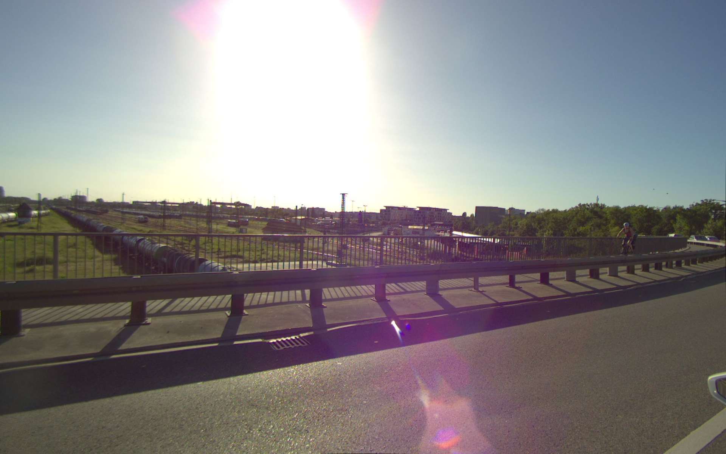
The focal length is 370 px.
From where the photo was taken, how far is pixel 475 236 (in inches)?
492

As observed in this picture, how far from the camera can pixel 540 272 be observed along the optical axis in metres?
9.90

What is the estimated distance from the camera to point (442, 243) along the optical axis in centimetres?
1156

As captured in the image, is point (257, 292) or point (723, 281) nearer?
point (257, 292)

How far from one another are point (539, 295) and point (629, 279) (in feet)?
15.5

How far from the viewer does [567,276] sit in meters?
10.6

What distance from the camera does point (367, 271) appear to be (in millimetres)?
6670

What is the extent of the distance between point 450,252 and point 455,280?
2774 mm

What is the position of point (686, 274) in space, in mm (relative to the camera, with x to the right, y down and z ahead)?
(11377, 1506, 13215)

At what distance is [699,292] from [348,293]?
908 centimetres

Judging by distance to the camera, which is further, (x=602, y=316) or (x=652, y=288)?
(x=652, y=288)

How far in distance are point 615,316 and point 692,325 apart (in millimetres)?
1038

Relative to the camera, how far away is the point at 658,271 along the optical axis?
13.2 metres

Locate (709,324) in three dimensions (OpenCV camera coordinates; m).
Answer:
(5.71, 1.50, 6.17)

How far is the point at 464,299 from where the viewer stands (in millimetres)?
7390

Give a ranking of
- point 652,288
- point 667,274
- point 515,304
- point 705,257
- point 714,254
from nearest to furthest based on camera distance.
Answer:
point 515,304, point 652,288, point 667,274, point 705,257, point 714,254

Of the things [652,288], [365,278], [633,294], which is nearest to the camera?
[365,278]

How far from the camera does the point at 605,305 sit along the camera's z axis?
25.0ft

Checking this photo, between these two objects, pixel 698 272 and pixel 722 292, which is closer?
pixel 722 292

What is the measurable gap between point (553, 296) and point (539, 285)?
2.83ft

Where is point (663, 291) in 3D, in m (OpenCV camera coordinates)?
(7.61, 1.51, 9.52)

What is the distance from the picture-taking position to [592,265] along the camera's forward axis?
11.3 metres

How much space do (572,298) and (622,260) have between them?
533cm
